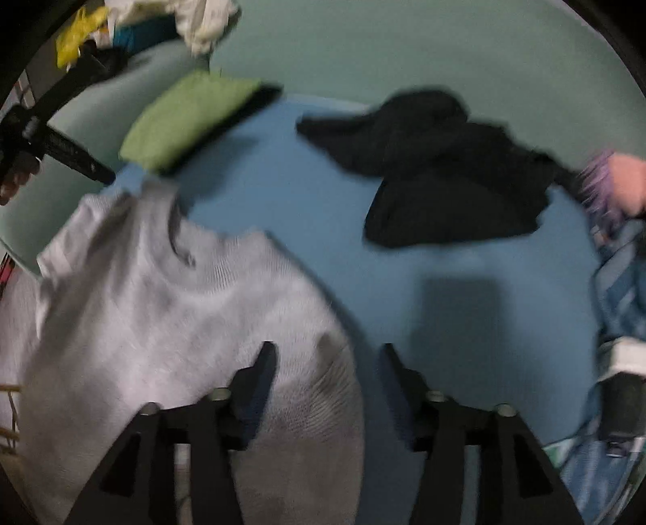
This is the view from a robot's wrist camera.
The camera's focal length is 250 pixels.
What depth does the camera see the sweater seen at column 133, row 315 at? Maybe 19.4 cm.
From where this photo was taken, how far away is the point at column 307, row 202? 26.1 cm, roughly.
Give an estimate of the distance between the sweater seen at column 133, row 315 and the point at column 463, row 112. Around 45.8 cm, point to point.
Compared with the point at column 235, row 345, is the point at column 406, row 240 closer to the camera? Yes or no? no
